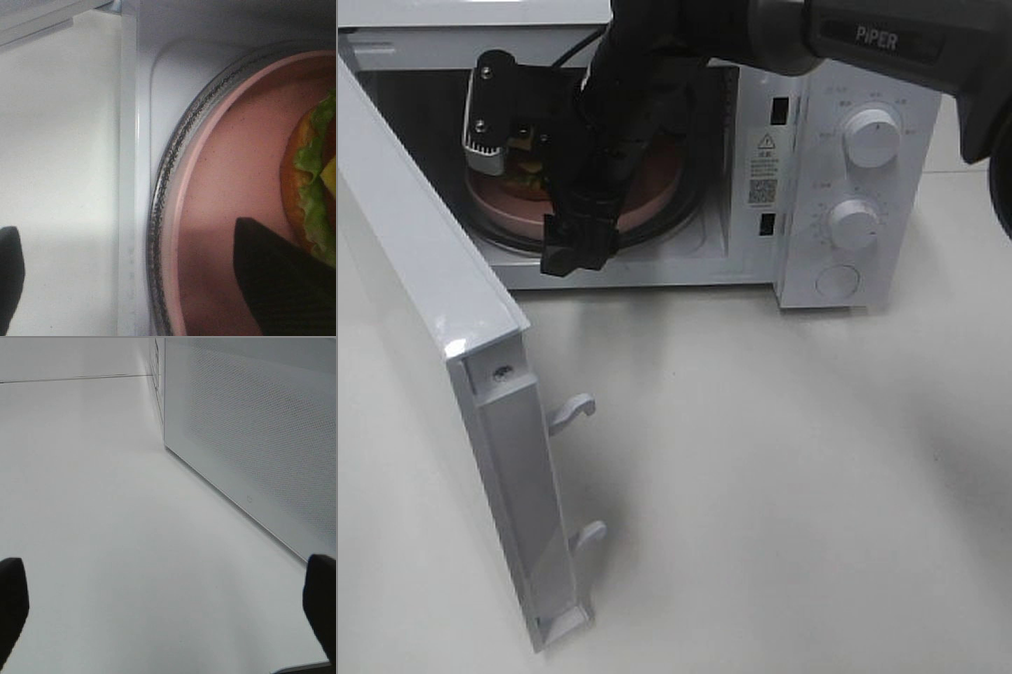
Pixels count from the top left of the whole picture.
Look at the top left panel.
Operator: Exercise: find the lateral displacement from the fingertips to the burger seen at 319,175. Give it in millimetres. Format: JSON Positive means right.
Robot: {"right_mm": 91}
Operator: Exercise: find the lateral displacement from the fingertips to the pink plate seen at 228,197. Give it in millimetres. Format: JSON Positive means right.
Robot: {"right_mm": 56}
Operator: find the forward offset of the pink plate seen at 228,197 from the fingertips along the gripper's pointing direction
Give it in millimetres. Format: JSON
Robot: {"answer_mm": 62}
